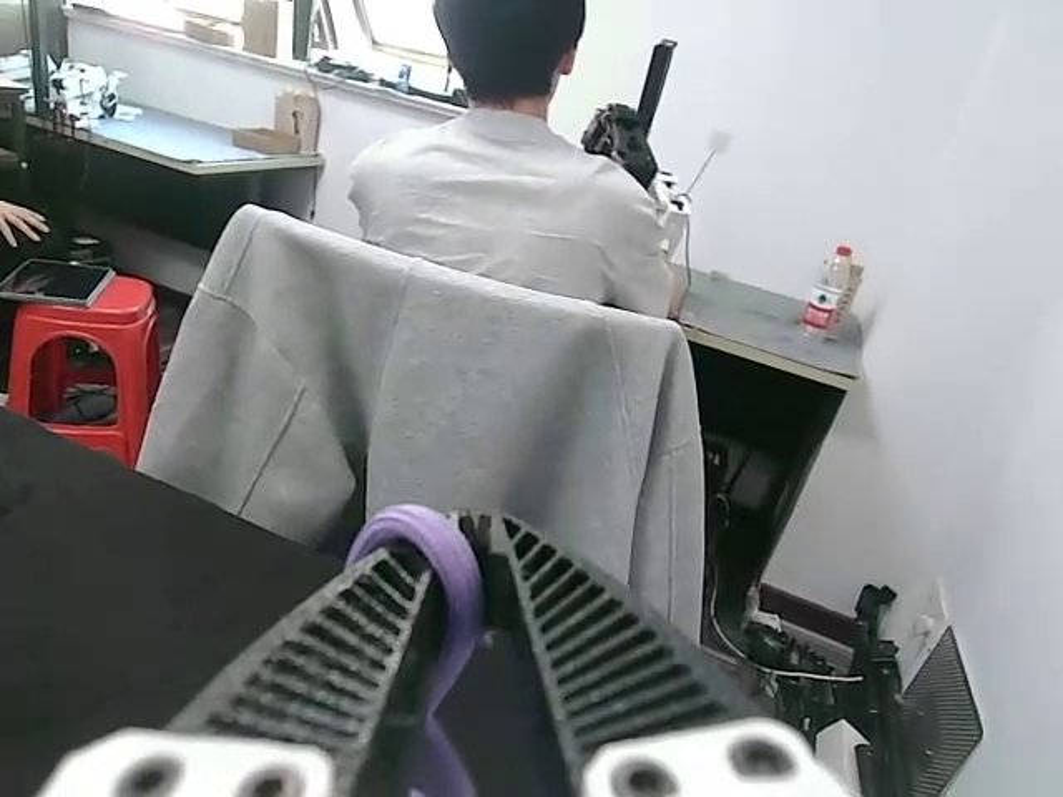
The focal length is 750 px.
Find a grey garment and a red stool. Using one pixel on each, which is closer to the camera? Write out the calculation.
Grey garment: at (329, 352), depth: about 77.1 cm
Red stool: at (120, 322), depth: about 172.9 cm
Depths: 77.1 < 172.9
Answer: grey garment
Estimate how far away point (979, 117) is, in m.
1.53
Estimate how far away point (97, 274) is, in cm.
186.7
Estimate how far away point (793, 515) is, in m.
1.85
